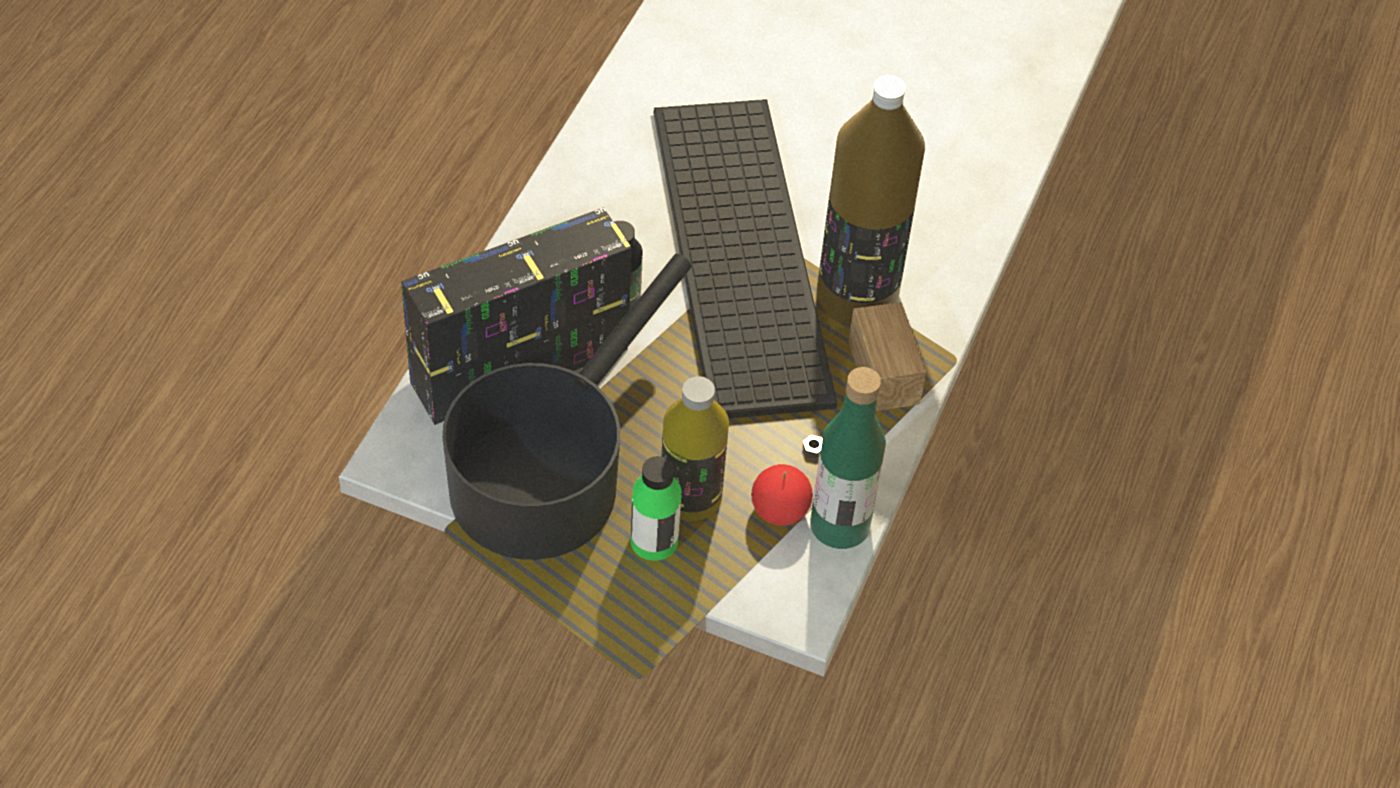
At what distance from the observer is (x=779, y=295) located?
95.40 inches

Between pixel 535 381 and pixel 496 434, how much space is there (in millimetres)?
79

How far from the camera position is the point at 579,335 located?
7.642 feet

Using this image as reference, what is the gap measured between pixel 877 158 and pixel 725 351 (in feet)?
0.906

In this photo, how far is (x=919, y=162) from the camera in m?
2.253

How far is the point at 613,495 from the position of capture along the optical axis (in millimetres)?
2246

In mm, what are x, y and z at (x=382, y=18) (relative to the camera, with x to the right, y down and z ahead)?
(-516, -611, 3749)

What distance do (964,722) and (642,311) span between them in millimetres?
972

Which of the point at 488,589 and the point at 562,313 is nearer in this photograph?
the point at 562,313

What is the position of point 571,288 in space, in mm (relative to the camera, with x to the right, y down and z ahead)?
(-126, -104, 2264)

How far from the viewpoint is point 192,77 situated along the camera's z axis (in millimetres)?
3648

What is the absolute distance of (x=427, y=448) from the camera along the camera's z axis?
2304 millimetres

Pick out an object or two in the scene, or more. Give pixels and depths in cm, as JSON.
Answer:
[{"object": "bottle", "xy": [655, 510], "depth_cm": 216.8}, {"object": "box", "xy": [516, 307], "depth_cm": 224.3}]

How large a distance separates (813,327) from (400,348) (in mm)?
1085

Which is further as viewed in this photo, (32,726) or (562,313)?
(32,726)

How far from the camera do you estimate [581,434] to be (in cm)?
231.4

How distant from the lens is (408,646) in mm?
3034

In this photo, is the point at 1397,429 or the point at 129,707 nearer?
the point at 129,707
